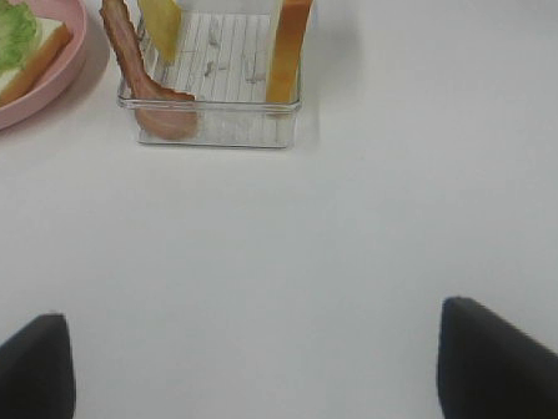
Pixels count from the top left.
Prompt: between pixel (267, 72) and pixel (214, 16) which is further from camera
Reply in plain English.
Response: Pixel (214, 16) sits farther back.

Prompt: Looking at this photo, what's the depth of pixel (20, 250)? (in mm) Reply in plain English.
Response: Approximately 414 millimetres.

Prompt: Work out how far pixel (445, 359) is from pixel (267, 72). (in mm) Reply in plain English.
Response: roughly 374 millimetres

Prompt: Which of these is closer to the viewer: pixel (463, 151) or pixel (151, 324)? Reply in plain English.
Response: The closer one is pixel (151, 324).

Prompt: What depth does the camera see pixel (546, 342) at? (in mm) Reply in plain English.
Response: It's about 383 millimetres away.

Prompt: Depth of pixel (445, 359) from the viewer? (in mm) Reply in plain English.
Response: It's roughly 120 millimetres from the lens.

